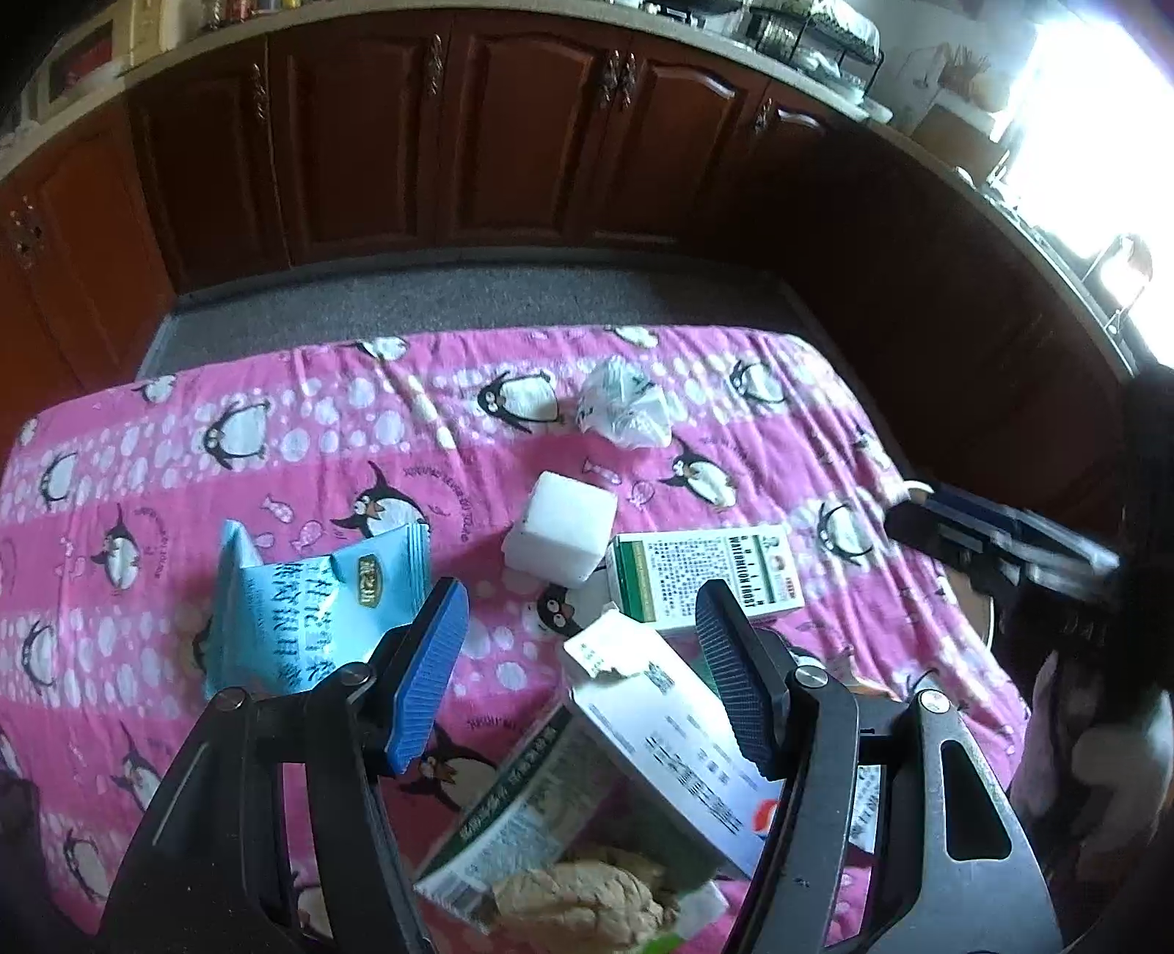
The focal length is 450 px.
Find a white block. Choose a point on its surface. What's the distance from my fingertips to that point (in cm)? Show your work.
Where the fingertips would meet: at (579, 599), depth ~ 13.1 cm
White block: at (560, 538), depth ~ 18.4 cm
Forward = object depth - fingertip depth = 18.4 - 13.1 = 5.3 cm
Right of the fingertips ~ -0.8 cm
Down from the fingertips ~ -1.2 cm
Distance = sqrt(forward**2 + right**2 + down**2) = sqrt(5.3**2 + (-0.8)**2 + (-1.2)**2) = 5.5 cm
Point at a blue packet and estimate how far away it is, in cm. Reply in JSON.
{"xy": [287, 624], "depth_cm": 15.0}
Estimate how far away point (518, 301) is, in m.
1.14
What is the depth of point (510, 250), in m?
1.16
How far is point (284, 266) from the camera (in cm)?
93.0
